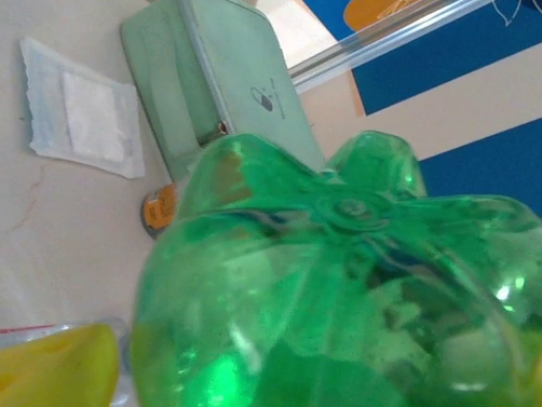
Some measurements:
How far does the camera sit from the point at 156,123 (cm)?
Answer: Close to 41.9 centimeters.
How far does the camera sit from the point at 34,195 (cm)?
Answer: Close to 29.6 centimeters.
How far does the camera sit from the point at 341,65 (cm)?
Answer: Close to 77.3 centimeters.
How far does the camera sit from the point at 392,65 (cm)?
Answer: Close to 74.1 centimeters.
